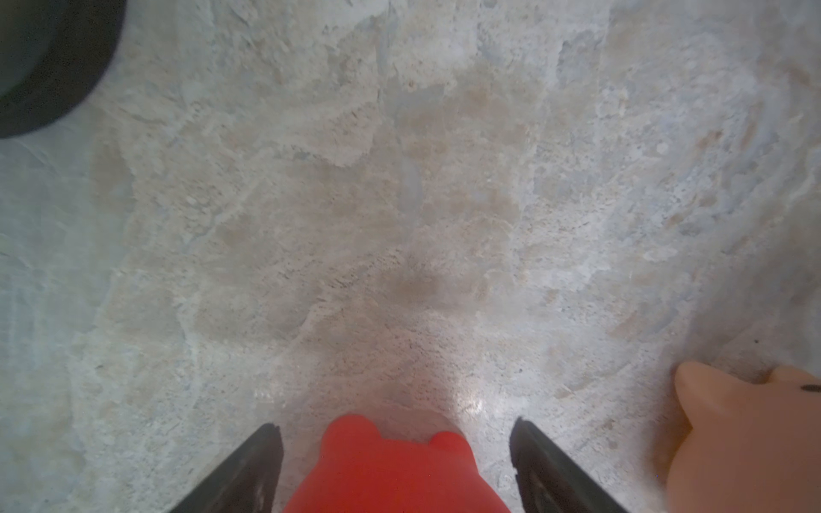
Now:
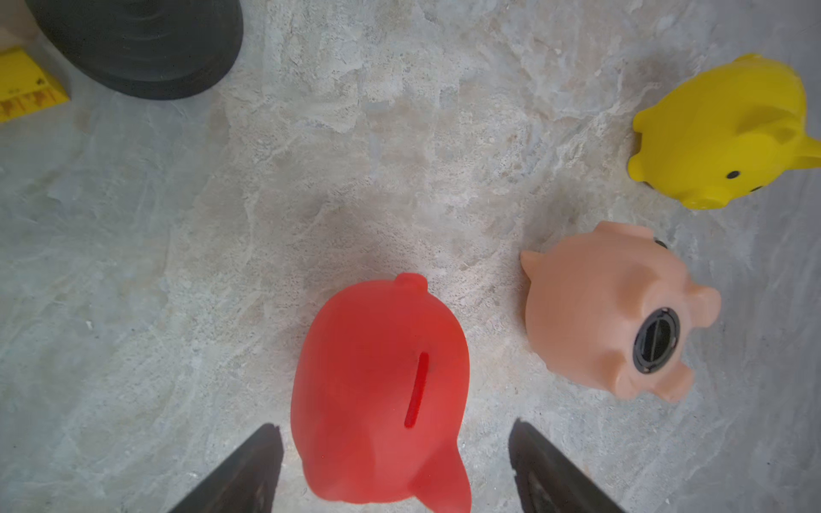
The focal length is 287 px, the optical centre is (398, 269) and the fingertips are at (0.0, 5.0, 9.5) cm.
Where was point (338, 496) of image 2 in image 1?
out of view
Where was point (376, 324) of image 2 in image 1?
out of view
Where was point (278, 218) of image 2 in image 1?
[236, 334]
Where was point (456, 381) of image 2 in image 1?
out of view
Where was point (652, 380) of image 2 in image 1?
out of view
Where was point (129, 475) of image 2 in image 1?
out of view
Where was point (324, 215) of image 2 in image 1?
[316, 324]
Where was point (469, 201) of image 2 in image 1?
[590, 279]
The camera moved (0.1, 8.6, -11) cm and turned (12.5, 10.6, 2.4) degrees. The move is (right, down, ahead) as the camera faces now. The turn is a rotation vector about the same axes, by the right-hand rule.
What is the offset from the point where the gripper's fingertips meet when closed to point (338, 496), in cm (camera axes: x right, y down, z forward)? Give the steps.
In image 1: out of view, so can't triangulate
Depth by eye ≈ 12.4 cm
Right of the camera ≈ -2.5 cm
Down from the camera ≈ 9.2 cm
Offset = (right, down, depth) - fingertips = (-2.5, 9.2, 12.4) - (0.0, 5.0, 9.5) = (-2.5, 4.2, 2.9) cm
Between the fingers? no
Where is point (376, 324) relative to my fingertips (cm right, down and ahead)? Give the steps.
In image 1: out of view, so can't triangulate
Depth by eye ≈ 14.0 cm
Right of the camera ≈ -1.1 cm
Down from the camera ≈ 2.5 cm
Offset = (right, down, depth) - fingertips = (-1.1, 2.5, 14.0) - (0.0, 5.0, 9.5) = (-1.1, -2.5, 4.5) cm
Between the fingers? no
